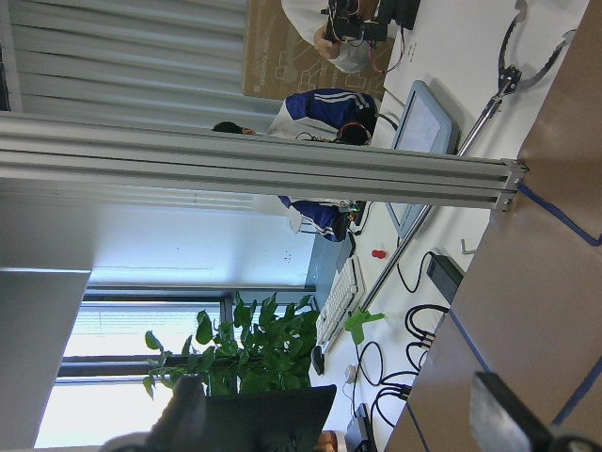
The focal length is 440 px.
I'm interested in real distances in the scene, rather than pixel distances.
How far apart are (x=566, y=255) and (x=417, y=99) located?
21.46 inches

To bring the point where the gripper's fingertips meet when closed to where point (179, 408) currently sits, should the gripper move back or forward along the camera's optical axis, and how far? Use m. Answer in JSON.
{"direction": "back", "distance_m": 0.038}

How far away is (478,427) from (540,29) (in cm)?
69.3

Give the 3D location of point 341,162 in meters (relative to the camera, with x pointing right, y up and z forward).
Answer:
(0.045, 0.074, 0.508)

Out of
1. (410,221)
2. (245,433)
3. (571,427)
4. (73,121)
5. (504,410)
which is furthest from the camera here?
(245,433)

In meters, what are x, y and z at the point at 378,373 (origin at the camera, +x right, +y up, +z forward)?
(0.198, -0.385, 1.144)

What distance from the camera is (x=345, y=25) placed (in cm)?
112.4

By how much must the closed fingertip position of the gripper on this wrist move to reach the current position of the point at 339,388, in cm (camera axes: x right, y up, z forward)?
(10.6, -47.4, 127.2)

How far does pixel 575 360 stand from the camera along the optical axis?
47.9 centimetres

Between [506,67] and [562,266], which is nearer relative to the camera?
[562,266]

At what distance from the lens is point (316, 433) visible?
114.3 cm

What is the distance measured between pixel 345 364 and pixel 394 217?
588mm

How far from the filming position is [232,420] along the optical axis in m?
1.035

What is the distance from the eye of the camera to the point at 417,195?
0.545 meters

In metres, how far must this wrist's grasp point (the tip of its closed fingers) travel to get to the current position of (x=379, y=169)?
0.389

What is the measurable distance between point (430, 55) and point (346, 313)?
2.542ft

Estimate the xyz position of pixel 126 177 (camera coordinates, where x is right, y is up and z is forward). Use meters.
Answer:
(-0.188, 0.052, 0.467)

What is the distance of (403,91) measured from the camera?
108.5cm

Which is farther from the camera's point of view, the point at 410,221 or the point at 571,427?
the point at 410,221

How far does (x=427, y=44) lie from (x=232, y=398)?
35.66 inches

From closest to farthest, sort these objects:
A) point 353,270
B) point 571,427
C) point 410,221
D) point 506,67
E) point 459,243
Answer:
point 571,427 → point 506,67 → point 459,243 → point 410,221 → point 353,270

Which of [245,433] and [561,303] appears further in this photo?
[245,433]

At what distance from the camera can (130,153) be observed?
0.453 m

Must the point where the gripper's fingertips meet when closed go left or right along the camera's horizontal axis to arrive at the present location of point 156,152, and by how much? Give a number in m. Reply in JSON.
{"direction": "left", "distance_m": 0.165}

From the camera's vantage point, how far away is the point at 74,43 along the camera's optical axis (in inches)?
114.72

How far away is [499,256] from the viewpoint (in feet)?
1.983

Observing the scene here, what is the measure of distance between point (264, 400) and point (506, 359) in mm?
602
